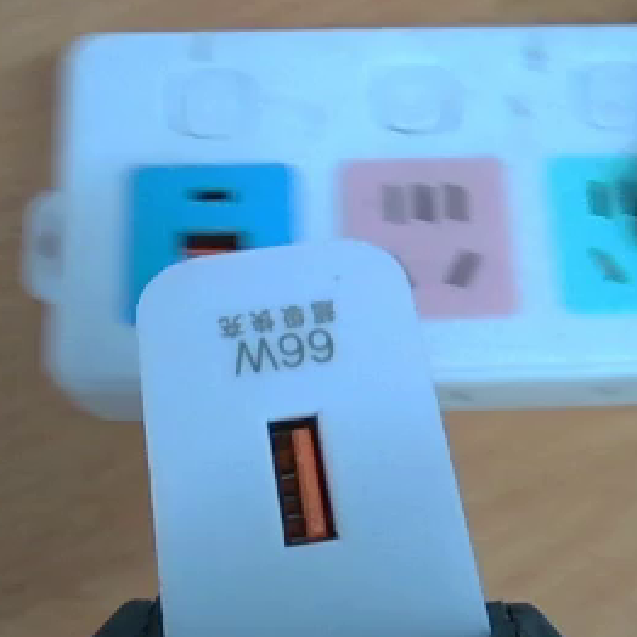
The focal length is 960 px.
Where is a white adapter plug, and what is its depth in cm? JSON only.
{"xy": [319, 577], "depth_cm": 8.5}
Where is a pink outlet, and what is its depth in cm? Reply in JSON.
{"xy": [433, 212], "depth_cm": 18.9}
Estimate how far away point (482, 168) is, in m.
0.192
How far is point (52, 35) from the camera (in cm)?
23.5
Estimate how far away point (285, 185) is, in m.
0.190
